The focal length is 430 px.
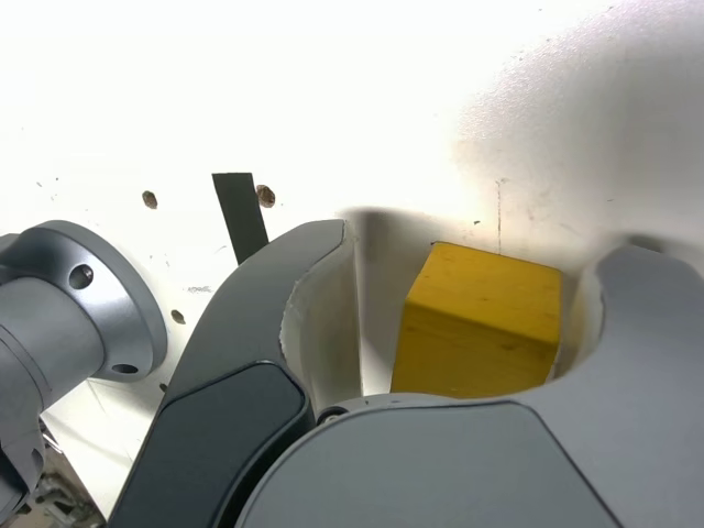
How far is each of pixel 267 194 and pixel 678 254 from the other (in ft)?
0.447

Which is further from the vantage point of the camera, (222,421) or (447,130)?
(447,130)

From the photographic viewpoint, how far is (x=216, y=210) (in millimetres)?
183

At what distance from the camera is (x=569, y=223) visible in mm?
129

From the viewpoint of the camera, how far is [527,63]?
114 mm

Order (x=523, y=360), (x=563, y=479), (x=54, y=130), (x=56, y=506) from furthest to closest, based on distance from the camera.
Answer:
(x=56, y=506) → (x=54, y=130) → (x=523, y=360) → (x=563, y=479)

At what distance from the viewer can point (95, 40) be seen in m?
0.167

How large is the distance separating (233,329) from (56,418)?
38.9 cm

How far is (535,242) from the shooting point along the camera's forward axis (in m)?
0.136

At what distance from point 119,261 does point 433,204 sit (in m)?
0.167

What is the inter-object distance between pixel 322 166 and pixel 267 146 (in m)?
0.023

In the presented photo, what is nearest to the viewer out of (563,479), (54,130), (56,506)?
(563,479)

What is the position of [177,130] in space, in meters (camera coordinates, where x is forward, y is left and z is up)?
(0.171, 0.069, 0.054)

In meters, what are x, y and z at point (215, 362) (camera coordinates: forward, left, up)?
(0.076, 0.024, -0.017)

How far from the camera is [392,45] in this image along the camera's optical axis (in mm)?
125

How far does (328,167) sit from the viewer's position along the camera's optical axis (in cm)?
15.2

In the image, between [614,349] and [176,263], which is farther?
[176,263]

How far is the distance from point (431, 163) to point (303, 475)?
10.7 cm

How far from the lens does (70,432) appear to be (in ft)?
1.221

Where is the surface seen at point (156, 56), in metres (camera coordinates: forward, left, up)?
(0.159, 0.072, 0.078)

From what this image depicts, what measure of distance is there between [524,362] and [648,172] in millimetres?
62

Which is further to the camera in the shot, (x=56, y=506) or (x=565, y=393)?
(x=56, y=506)

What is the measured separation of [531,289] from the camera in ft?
0.413
